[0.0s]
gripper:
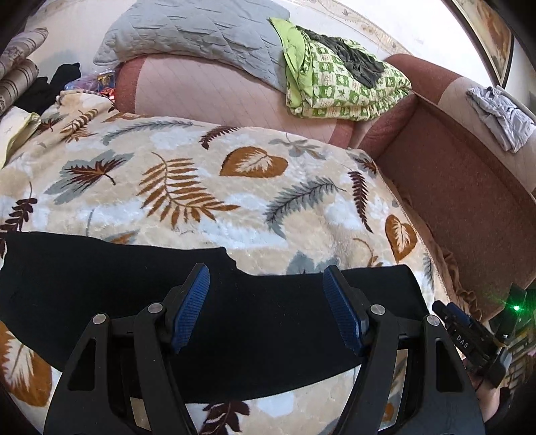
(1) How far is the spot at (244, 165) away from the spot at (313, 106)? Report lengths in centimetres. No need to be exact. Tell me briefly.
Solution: About 27 cm, straight-line.
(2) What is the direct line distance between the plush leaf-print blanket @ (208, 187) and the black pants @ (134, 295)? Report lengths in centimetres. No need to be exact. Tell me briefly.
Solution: Best guess: 20 cm.
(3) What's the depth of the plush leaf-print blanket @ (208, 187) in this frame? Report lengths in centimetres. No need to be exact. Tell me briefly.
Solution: Around 31 cm.
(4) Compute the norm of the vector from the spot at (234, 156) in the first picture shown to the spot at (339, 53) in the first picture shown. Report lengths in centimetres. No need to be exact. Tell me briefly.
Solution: Around 48 cm, point to point.
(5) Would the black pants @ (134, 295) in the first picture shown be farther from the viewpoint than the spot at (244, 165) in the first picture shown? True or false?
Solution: False
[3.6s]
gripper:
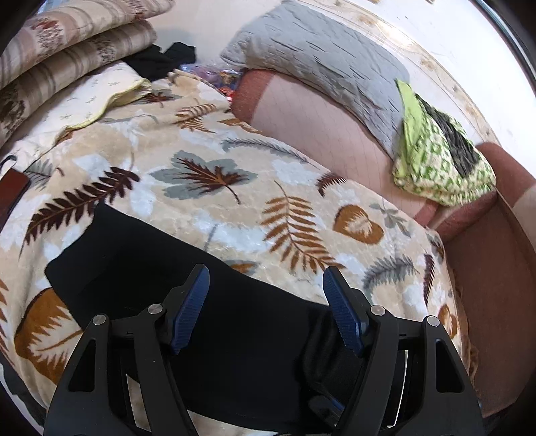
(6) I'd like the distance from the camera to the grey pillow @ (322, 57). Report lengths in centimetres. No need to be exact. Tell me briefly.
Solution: Estimated at 41 cm.
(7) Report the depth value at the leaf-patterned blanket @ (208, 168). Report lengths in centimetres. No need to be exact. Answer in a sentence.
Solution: It's roughly 33 cm from the lens.
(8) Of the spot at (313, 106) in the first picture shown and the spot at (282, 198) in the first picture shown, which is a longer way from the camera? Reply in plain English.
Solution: Looks like the spot at (313, 106) in the first picture shown.
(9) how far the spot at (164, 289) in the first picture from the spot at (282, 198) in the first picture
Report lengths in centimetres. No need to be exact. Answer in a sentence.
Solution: It comes to 25 cm.
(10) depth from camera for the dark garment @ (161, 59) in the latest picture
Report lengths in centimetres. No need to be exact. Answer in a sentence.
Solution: It's about 43 cm away.
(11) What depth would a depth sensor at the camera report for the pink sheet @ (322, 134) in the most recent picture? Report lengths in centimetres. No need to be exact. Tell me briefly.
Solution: Estimated at 53 cm.
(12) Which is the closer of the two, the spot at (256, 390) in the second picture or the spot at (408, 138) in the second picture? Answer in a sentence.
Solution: The spot at (256, 390) in the second picture is closest.
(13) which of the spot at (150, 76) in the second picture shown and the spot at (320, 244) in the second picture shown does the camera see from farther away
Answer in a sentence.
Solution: The farther one is the spot at (150, 76) in the second picture shown.
